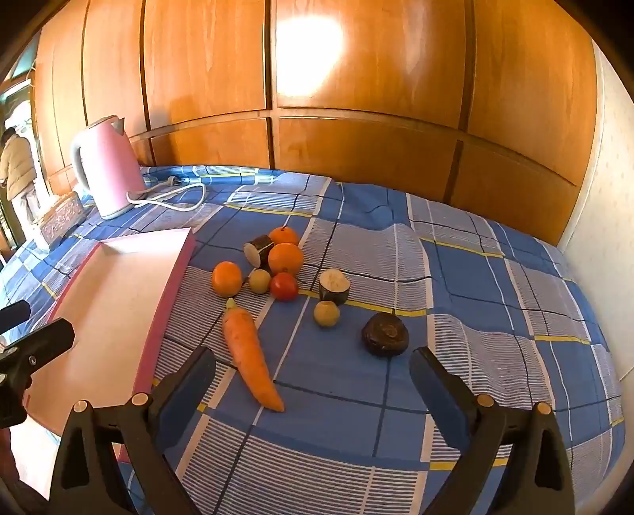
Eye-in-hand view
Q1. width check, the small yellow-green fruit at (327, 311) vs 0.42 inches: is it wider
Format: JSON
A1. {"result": true}

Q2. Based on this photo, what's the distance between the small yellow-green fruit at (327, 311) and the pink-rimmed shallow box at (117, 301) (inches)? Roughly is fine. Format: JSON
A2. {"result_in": 10}

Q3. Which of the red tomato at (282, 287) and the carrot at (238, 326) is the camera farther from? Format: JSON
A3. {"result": "red tomato"}

